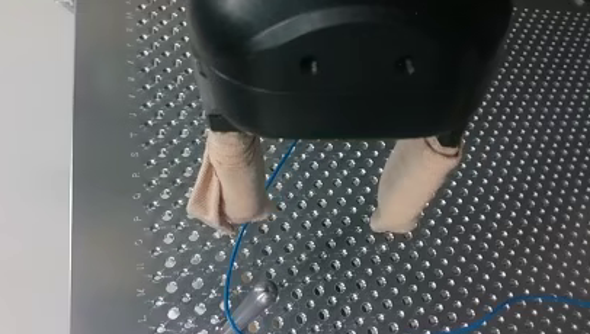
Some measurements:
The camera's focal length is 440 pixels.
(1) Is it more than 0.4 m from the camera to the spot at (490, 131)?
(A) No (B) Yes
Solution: B
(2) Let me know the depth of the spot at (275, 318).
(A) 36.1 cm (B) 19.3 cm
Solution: A
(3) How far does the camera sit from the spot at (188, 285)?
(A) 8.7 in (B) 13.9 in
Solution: B
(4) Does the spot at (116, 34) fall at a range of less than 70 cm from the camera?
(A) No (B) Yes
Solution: B
